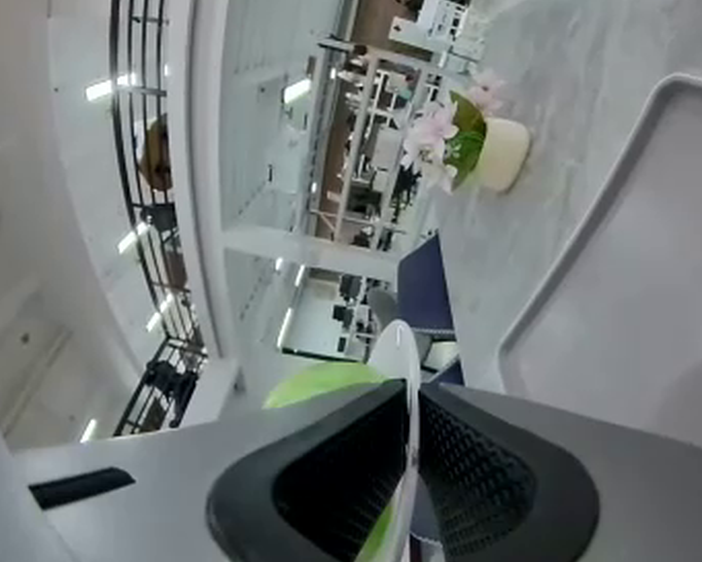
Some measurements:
Operator: pixel (221, 171) further from lens than pixel (204, 365)
Robot: No
Operator: Let me know the depth of pixel (606, 165).
Robot: 0.25 metres, roughly.
Operator: Camera distance of pixel (299, 54)?
Robot: Looks like 4.04 metres.
